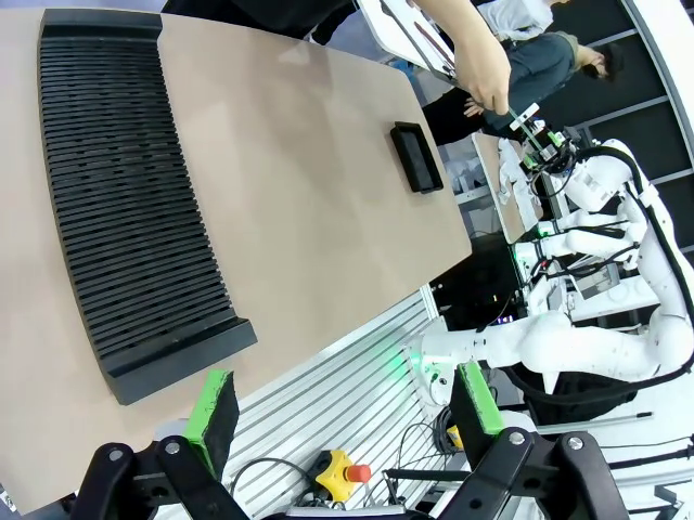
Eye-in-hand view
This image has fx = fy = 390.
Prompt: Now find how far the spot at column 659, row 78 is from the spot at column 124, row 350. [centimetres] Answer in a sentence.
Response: The distance of the spot at column 124, row 350 from the spot at column 659, row 78 is about 507.2 cm.

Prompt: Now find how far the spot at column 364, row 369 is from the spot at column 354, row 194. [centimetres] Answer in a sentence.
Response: The distance of the spot at column 354, row 194 from the spot at column 364, row 369 is about 39.9 cm.

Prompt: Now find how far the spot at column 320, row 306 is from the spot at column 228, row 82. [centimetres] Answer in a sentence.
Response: The distance of the spot at column 228, row 82 from the spot at column 320, row 306 is about 39.5 cm.

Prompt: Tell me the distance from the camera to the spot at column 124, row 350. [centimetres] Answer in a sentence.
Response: The camera depth at the spot at column 124, row 350 is 35.4 cm.

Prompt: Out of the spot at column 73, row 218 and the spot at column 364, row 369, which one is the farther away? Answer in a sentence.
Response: Between the spot at column 364, row 369 and the spot at column 73, row 218, the one that lies farther from the camera is the spot at column 364, row 369.

